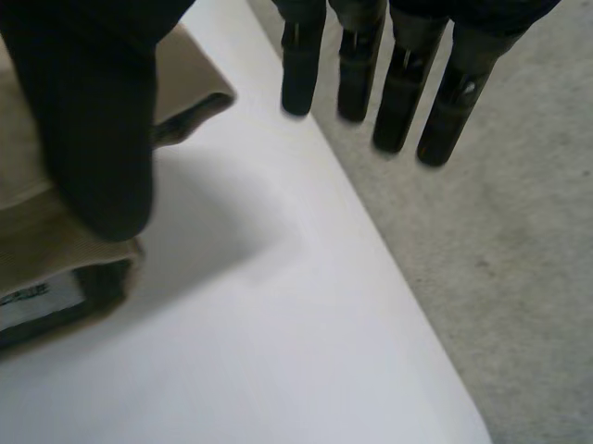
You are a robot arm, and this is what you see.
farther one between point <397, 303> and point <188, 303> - point <397, 303>
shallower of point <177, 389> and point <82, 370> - point <82, 370>
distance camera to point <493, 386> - 52.6 cm
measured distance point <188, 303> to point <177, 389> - 6.0 cm
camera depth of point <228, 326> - 29.2 cm
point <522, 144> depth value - 46.4 cm
